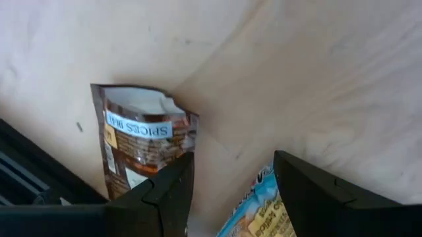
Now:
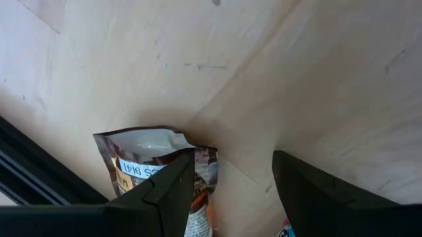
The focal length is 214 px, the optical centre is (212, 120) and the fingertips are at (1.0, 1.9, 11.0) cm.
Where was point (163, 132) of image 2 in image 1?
[155, 94]
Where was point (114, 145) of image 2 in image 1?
[106, 98]
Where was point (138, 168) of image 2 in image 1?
[121, 121]
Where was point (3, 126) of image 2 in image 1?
out of view
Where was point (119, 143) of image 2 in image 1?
[112, 97]
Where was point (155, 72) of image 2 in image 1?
[145, 44]
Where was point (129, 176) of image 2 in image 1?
[113, 128]
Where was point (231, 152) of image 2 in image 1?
[209, 121]
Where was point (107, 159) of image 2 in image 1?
[99, 112]
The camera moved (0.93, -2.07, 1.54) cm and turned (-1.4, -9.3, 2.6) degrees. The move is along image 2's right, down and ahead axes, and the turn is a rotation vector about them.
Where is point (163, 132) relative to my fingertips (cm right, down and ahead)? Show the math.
Same point in image 1: (155, 94)
Lens distortion: small
Corrected for the turn = (155, 94) rotated by (1.4, 9.3, -2.6) degrees = (190, 91)
Parallax in y = 91 - 132 = -41 px
Pixels from centre = 91 - 120 = -29 px
Depth = (focal length * move down - pixels from centre * move ahead) / parallax = (214 * (-2.07) - (-29) * 1.54) / (-41) = (-442.98 - (-44.66)) / (-41) = -398.32 / (-41) = 9.7 cm
Right of the camera = (x - centre x) * depth / focal length = (163 - 212) * 9.7 / 214 = -2.2 cm
Down from the camera = (y - centre y) * depth / focal length = (132 - 120) * 9.7 / 214 = 0.5 cm
Offset = (right, down, depth) - fingertips = (-2.2, 0.5, 9.7) - (1.0, 1.9, 11.0) = (-3.2, -1.4, -1.3) cm
Between the fingers? maybe
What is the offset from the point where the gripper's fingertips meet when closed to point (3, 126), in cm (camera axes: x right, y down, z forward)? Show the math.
Same point in image 1: out of view, so can't triangulate
Estimated depth ≈ 17.5 cm
Right of the camera ≈ -17.3 cm
Down from the camera ≈ 0.5 cm
Offset = (right, down, depth) - fingertips = (-17.3, 0.5, 17.5) - (1.0, 1.9, 11.0) = (-18.3, -1.4, 6.5) cm
Between the fingers? no
